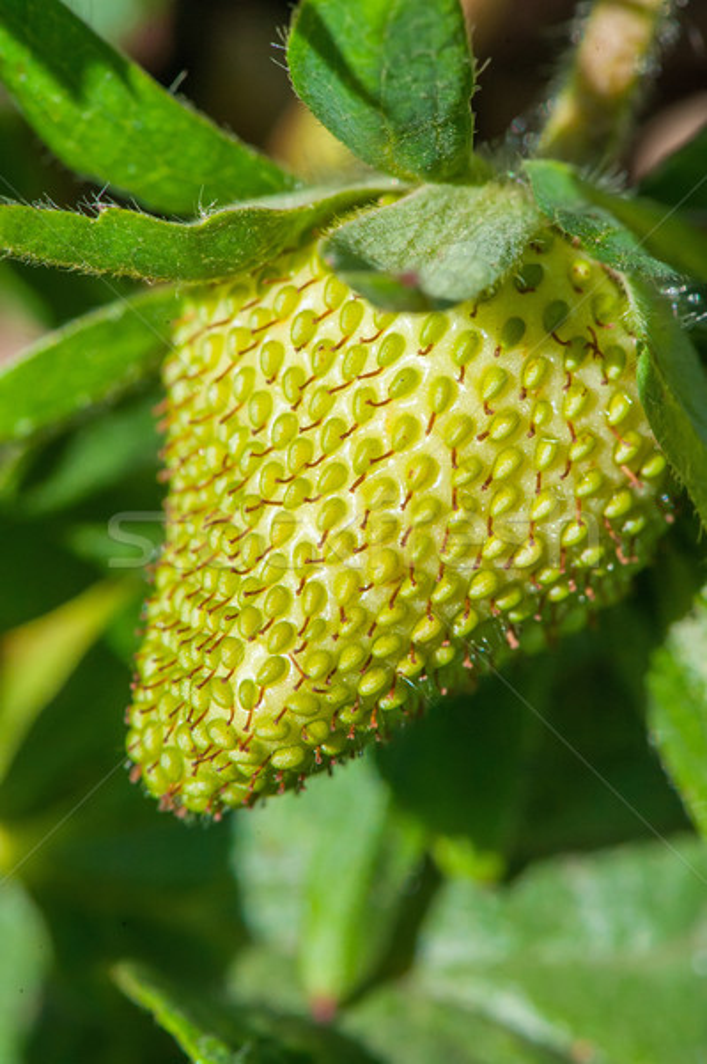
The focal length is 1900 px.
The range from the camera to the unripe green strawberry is 2.7 inches.
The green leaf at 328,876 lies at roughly 3.6 inches from the camera.
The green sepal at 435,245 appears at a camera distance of 2.7 inches.
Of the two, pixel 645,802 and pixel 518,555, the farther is pixel 645,802.
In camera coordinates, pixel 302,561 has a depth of 2.7 inches.
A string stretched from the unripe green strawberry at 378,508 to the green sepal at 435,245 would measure 0.4 inches.
